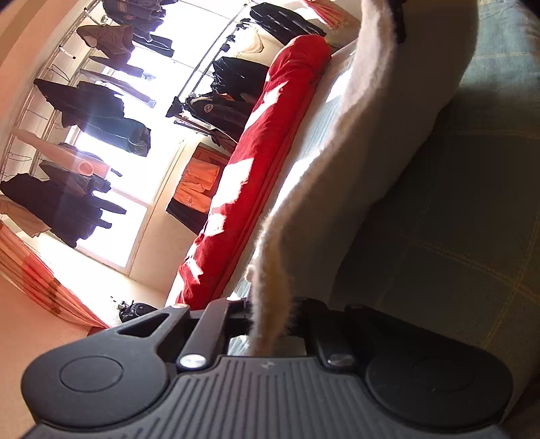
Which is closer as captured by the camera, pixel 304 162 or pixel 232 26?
pixel 304 162

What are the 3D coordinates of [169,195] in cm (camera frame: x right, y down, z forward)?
(-99.5, -33.0, 242.6)

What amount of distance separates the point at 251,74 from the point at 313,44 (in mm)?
1388

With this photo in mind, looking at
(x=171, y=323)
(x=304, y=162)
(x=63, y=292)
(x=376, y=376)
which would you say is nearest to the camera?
(x=376, y=376)

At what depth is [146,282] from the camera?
251.7 centimetres

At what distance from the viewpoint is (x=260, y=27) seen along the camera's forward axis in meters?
2.07

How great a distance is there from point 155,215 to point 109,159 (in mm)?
765

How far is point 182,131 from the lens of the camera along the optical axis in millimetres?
2361

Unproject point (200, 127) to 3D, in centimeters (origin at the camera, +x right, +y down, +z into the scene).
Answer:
(-55.2, -84.4, 194.0)

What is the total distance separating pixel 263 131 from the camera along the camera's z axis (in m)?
0.89

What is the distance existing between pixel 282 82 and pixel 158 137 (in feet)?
6.00

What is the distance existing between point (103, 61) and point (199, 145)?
1.26 meters

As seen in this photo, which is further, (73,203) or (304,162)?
(73,203)

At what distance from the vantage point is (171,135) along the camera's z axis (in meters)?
2.33

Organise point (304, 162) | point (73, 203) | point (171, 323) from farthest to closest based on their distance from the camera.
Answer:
point (73, 203) → point (304, 162) → point (171, 323)

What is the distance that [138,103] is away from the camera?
1.90 meters

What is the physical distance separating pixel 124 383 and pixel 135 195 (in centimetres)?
272.7

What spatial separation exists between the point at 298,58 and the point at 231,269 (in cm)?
91.8

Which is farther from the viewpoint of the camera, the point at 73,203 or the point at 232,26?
the point at 232,26

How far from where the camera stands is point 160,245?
8.105 feet

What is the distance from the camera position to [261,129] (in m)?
0.91

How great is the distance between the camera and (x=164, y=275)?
2530 mm

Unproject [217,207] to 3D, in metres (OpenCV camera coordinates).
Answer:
(-0.215, -0.090, 1.074)
